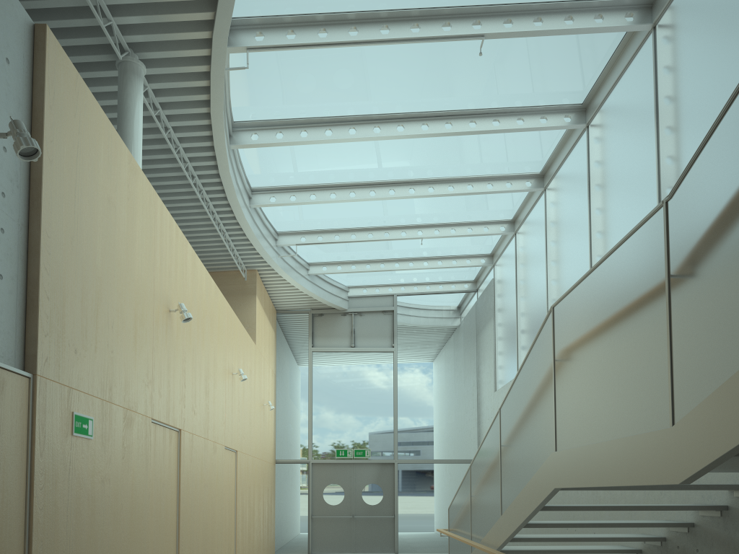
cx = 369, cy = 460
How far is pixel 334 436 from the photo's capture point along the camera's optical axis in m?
14.2

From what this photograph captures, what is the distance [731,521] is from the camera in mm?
4726

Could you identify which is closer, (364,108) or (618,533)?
(618,533)

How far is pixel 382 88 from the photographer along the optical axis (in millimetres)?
6998

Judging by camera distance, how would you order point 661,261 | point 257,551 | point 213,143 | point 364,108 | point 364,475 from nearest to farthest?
1. point 661,261
2. point 213,143
3. point 364,108
4. point 257,551
5. point 364,475

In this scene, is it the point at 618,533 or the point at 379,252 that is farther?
the point at 379,252

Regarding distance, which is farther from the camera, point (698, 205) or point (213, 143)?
point (213, 143)

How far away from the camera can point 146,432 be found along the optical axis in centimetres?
530

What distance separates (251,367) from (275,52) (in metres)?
5.29

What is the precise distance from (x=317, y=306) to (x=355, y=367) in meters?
1.64

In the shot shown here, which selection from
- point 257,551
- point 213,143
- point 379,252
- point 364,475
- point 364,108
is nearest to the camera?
point 213,143

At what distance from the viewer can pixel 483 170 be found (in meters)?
9.13

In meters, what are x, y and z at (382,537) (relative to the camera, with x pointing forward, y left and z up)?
(14.18, -0.31, -1.79)

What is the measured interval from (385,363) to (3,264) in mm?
11410

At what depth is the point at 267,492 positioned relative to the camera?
503 inches

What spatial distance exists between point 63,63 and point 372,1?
10.7 ft

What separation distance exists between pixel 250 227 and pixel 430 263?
183 inches

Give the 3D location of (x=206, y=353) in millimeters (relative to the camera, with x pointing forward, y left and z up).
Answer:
(7483, 1986, 1311)

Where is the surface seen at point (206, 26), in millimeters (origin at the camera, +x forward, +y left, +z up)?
(5251, 1400, 3720)

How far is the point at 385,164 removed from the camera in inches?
344

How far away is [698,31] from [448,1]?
223 centimetres

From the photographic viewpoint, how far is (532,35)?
6.00m

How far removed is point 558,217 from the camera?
28.9ft
